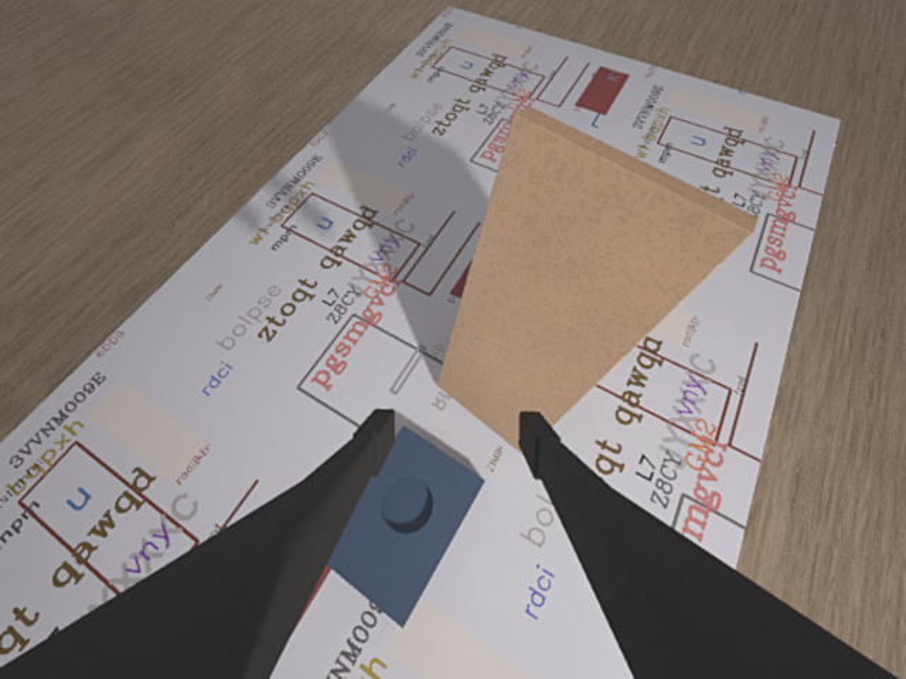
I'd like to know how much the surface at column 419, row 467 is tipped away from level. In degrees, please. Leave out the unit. 0
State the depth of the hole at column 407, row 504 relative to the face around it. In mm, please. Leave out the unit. 7
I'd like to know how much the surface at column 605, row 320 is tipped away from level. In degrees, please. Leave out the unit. 72
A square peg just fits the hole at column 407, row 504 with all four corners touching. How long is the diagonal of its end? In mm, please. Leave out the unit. 43
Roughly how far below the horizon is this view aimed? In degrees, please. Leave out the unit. 67
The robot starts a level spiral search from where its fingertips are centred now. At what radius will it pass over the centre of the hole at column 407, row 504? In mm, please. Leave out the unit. 57
